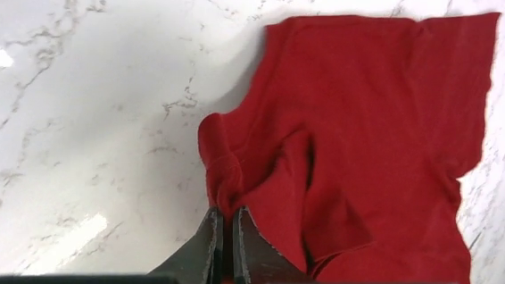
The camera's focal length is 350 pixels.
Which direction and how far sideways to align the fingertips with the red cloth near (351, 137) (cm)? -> Right: 11.1 centimetres.
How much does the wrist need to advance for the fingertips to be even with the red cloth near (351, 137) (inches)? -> 5.8 inches.
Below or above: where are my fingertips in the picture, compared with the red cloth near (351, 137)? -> Below.
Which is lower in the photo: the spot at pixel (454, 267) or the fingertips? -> The spot at pixel (454, 267).
